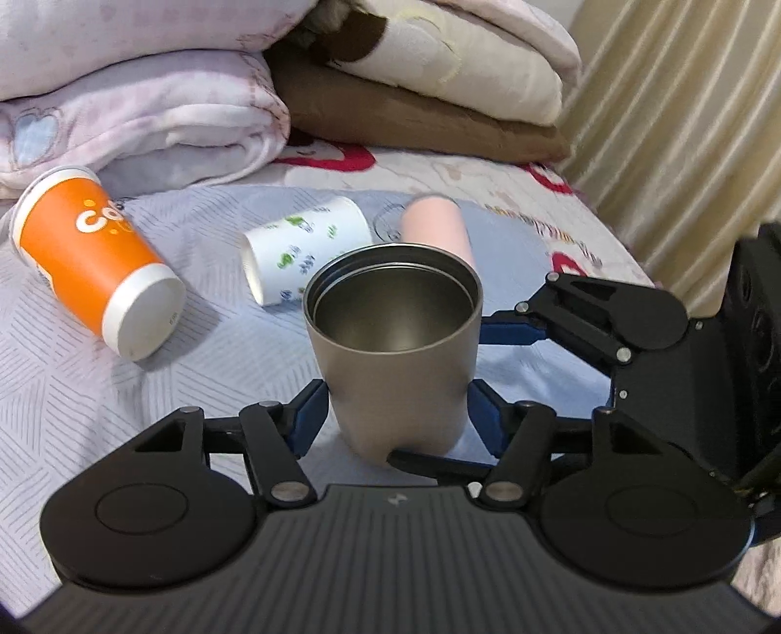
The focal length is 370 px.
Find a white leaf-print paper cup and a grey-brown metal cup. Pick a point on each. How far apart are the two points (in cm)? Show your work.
White leaf-print paper cup: at (286, 251), depth ≈ 22.3 cm
Grey-brown metal cup: at (397, 360), depth ≈ 12.1 cm
Gap across the image ≈ 8.6 cm
Depth gap = 22.3 - 12.1 = 10.2 cm
Total distance = √(gap across the image² + depth gap²) = √(8.6² + 10.2²) = 13.3 cm
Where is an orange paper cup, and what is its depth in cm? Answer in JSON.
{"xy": [91, 232], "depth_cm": 15.2}
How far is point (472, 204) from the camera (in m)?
0.48
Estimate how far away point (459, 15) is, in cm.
42.8
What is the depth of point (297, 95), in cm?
41.3
